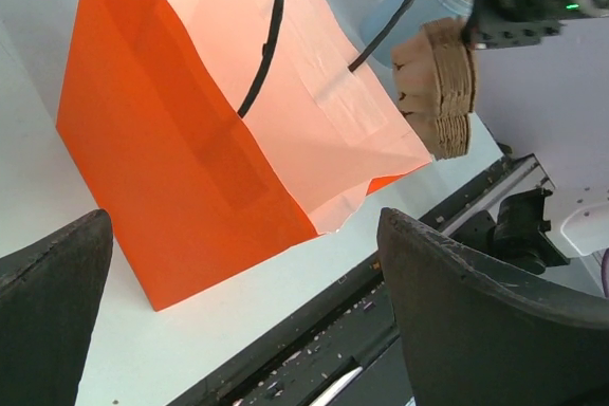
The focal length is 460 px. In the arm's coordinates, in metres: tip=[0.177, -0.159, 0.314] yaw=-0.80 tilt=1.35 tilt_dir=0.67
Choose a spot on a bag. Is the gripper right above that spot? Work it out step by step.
Bag: pixel (219, 187)
Going straight down, the gripper lands at: (99, 318)
Error right in the image ≈ 0.027 m
Error up in the image ≈ 0.049 m
Image right, in the arm's axes = (cos(yaw), sin(yaw)) = (cos(-0.80), sin(-0.80)) = (0.697, -0.717)
Image up, in the arm's axes = (-sin(yaw), cos(yaw)) = (0.717, 0.697)
Move = error right × image right + error up × image up = 0.027 × (0.697, -0.717) + 0.049 × (0.717, 0.697) = (0.054, 0.015) m
New position = tip + move = (0.177, -0.159) + (0.054, 0.015) = (0.231, -0.144) m
Length of the move = √(0.054² + 0.015²) = 0.056 m
Lined up (within 0.02 m)? 0.056 ≥ 0.02, so no
